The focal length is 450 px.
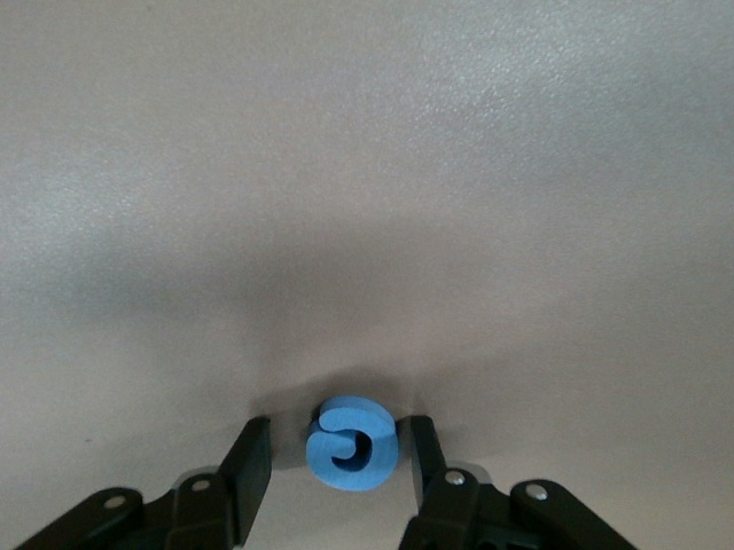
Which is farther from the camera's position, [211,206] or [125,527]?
[211,206]

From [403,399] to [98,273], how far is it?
4.34 inches

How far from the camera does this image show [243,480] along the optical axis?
123 millimetres

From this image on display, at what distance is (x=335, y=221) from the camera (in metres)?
0.14

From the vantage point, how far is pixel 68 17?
0.13 m

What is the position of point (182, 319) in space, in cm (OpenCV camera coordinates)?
(-6.2, 1.4, 14.8)

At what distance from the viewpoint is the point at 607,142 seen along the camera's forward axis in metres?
0.14

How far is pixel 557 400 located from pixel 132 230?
15.4 cm

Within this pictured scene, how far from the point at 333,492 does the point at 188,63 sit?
15.1cm

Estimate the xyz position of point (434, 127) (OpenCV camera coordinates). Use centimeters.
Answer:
(2.0, -4.6, 13.6)

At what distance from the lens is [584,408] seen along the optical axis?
6.12 inches

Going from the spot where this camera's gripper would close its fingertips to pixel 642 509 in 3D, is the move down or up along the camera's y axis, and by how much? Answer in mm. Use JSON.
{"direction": "down", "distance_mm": 27}

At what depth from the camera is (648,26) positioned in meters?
0.13

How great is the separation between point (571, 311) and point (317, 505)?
0.377 ft

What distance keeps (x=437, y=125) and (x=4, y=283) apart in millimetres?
150

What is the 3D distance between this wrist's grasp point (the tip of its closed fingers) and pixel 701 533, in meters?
0.14

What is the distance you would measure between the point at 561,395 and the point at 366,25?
136 mm

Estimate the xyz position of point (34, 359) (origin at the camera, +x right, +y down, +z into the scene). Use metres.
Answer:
(-0.115, 0.028, 0.151)

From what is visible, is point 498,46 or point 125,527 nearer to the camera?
point 125,527

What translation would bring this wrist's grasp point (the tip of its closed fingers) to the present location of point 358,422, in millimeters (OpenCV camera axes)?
(7, -12, -18)

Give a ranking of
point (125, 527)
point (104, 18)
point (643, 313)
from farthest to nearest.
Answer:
point (643, 313) → point (104, 18) → point (125, 527)

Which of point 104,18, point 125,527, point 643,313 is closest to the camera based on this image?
point 125,527

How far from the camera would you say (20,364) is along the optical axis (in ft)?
0.49

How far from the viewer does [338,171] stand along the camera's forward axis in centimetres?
13.8

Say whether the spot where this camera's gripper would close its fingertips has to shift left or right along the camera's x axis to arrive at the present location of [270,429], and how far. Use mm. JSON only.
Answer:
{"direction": "left", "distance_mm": 24}

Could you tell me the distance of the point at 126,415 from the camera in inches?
6.11

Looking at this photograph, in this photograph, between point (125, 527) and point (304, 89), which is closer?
point (125, 527)
